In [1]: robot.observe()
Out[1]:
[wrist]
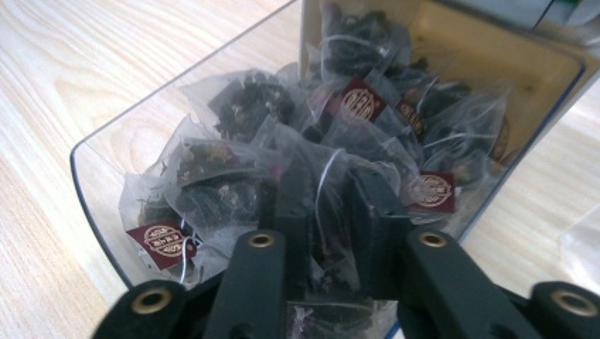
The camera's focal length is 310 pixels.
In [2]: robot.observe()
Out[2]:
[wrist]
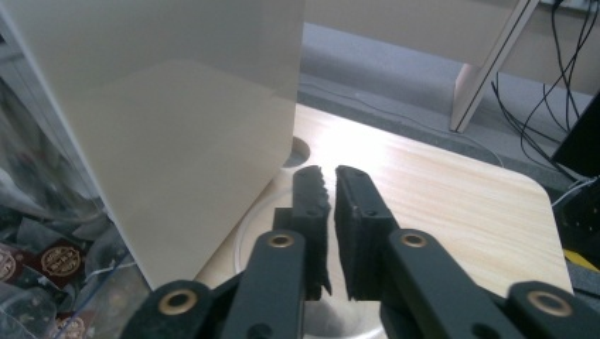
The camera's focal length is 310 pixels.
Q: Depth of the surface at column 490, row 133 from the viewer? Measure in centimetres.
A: 149 centimetres.
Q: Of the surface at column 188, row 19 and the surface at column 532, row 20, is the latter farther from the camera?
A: Yep.
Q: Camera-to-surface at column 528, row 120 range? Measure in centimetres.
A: 155 centimetres.
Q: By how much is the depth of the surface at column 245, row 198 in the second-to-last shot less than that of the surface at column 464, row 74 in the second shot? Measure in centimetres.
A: 150 centimetres.
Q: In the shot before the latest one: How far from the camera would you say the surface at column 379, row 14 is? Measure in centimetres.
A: 14 centimetres.
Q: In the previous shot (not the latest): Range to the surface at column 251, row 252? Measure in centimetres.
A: 7 centimetres.
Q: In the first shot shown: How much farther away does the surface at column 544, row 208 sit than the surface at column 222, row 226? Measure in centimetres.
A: 8 centimetres.
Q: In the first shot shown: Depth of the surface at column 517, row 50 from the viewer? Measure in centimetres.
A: 12 centimetres.
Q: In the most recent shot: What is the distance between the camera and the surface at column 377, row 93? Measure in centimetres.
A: 166 centimetres.
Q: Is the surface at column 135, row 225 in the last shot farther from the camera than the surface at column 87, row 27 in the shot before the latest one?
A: Nope.
